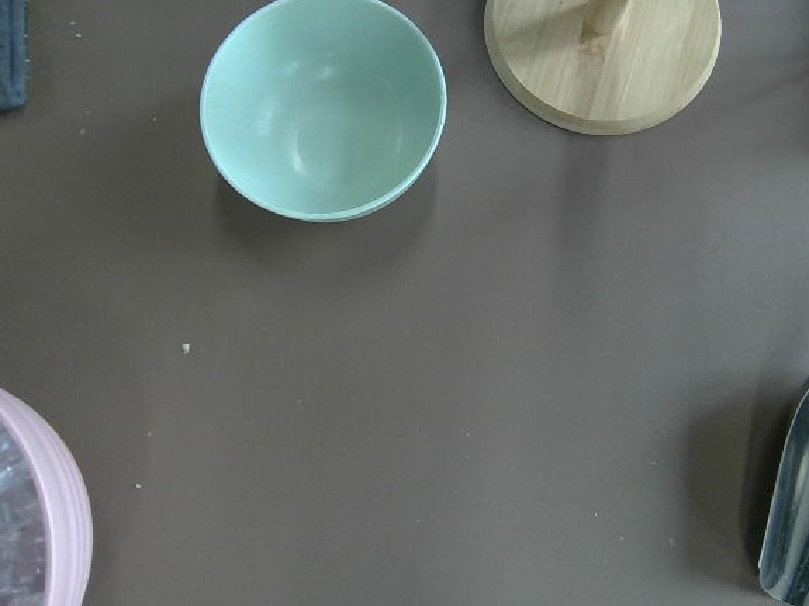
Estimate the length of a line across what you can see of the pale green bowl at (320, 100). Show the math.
Actual size ≈ 13.3 cm
Edge pixels: (200, 106), (446, 106)
Size in pixels = 446 − 200 = 246 px
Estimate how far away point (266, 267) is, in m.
0.39
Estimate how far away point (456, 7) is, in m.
0.43
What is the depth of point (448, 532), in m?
0.36
